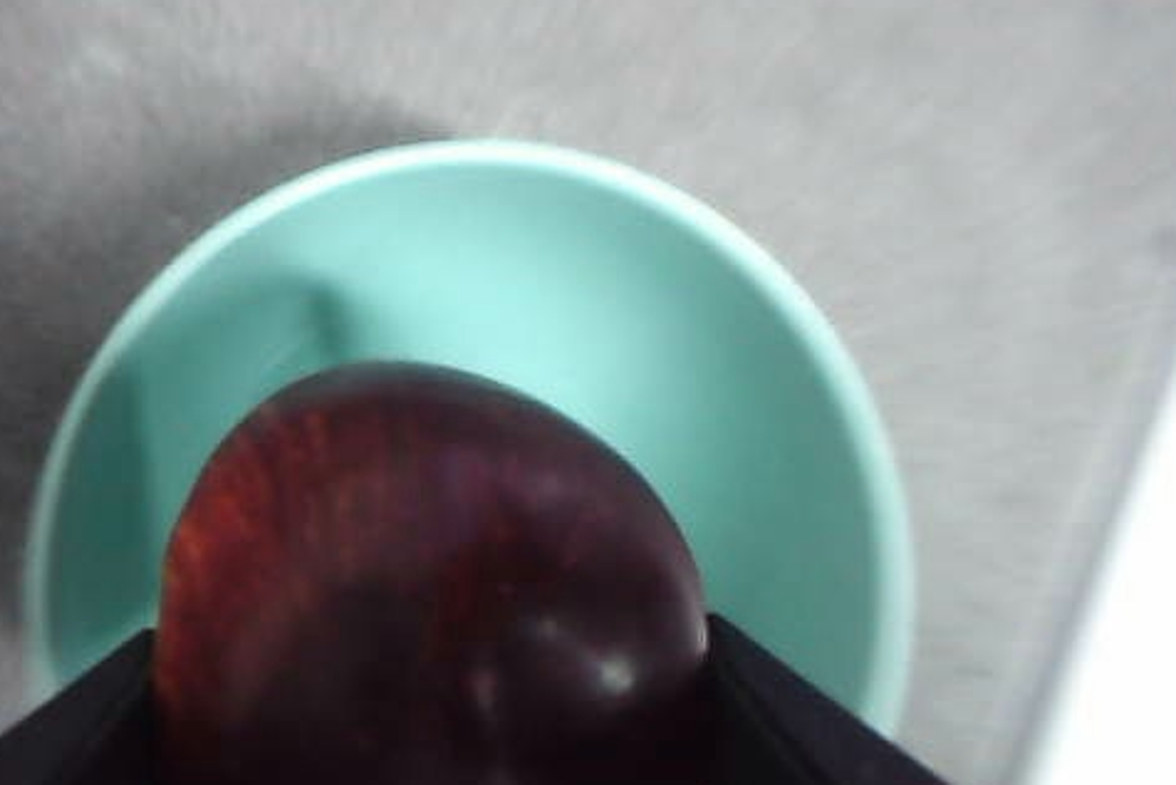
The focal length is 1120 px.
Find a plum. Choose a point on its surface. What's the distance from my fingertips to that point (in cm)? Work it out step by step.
Where the fingertips would meet: at (446, 655), depth ≈ 12.3 cm
Plum: at (432, 704), depth ≈ 9.9 cm
Forward = object depth - fingertip depth = 9.9 - 12.3 = -2.4 cm
Right of the fingertips ≈ -0.1 cm
Down from the fingertips ≈ -0.2 cm
Straight-line distance = √(forward² + right² + down²) = √((-2.4)² + (-0.1)² + (-0.2)²) = 2.4 cm
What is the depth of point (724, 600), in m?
0.18
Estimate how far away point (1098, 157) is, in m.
0.24
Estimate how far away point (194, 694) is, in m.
0.11
